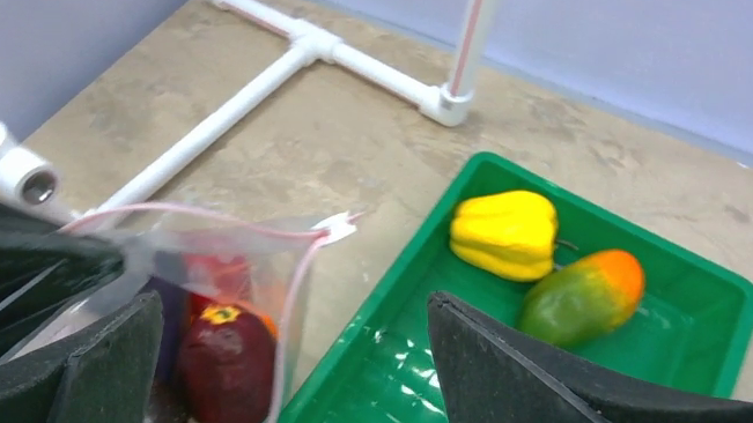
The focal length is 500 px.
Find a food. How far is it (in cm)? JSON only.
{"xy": [580, 303], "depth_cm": 39.0}
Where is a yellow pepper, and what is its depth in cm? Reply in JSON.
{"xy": [506, 222], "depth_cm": 42.1}
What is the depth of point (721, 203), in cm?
49.8
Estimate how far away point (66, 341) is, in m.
0.101
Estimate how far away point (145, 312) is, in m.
0.131
